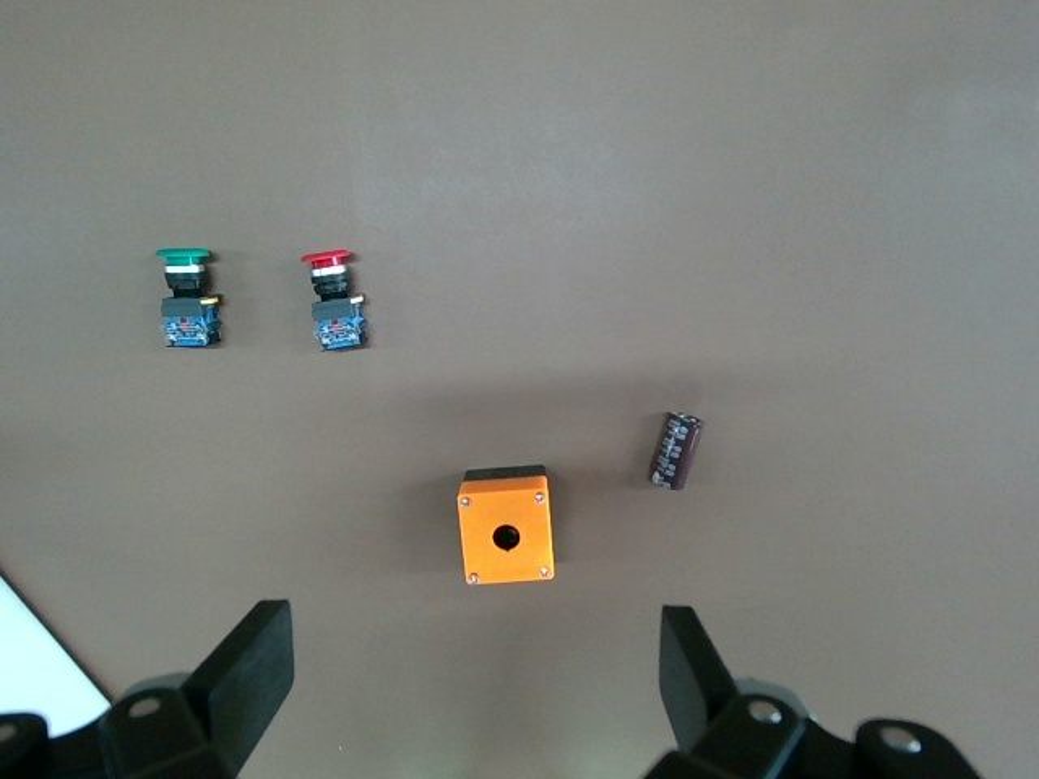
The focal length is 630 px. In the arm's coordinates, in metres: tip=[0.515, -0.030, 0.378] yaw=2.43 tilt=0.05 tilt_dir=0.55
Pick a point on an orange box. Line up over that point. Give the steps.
Orange box: pixel (504, 502)
Where the gripper would land: (513, 389)
Gap right in the picture ≈ -0.007 m
Gap up in the picture ≈ -0.082 m
Picture right, in the arm's axes = (cos(yaw), sin(yaw)) = (cos(2.43), sin(2.43)) = (-0.757, 0.653)
Picture up, in the arm's axes = (-sin(yaw), cos(yaw)) = (-0.653, -0.757)
Move = gap right * picture right + gap up * picture up = -0.007 * (-0.757, 0.653) + (-0.082) * (-0.653, -0.757) = (0.059, 0.058) m
Goal = tip + move = (0.515, -0.030) + (0.059, 0.058) = (0.574, 0.028) m
Length of the move = sqrt(0.059^2 + 0.058^2) = 0.083 m
Lined up before moving (within 0.02 m)? 0.083 >= 0.02, so no
